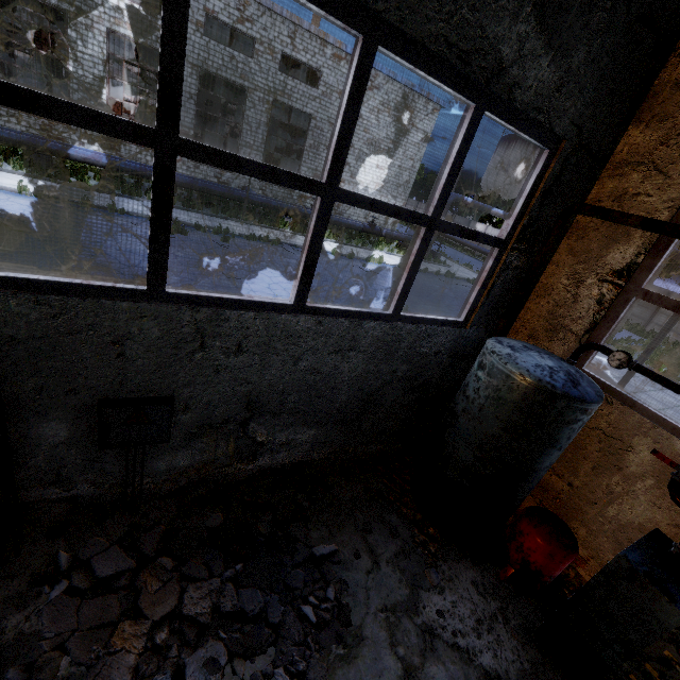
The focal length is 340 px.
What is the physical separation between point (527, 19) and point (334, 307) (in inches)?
122

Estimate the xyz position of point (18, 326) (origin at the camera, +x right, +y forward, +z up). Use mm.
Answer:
(-2400, 2539, 99)

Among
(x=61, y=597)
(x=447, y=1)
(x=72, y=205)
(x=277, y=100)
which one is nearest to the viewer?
(x=447, y=1)

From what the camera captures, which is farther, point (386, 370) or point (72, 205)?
point (72, 205)

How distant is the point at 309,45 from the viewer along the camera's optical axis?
71.1 ft

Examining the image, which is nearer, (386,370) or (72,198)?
(386,370)

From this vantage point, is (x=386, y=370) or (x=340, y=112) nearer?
(x=340, y=112)

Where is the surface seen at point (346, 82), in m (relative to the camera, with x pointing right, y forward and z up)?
(0.06, 2.75, 2.08)

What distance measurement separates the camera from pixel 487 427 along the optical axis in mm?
4168

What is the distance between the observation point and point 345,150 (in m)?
2.94

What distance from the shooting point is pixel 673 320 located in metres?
5.85

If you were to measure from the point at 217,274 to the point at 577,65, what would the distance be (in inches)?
400

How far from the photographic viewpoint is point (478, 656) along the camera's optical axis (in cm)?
366

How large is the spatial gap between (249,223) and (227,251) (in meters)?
6.32

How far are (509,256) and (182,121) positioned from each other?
23.7 m

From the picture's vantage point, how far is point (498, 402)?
159 inches

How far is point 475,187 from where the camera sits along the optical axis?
1916 inches

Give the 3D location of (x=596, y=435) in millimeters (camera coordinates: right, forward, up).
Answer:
(3328, 4410, -1233)

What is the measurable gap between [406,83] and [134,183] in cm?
2030

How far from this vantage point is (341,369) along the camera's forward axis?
427 cm

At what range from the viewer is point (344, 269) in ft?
55.7

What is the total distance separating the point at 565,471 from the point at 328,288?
1028 centimetres

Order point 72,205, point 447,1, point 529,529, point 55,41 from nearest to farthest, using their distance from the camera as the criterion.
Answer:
point 447,1, point 529,529, point 72,205, point 55,41
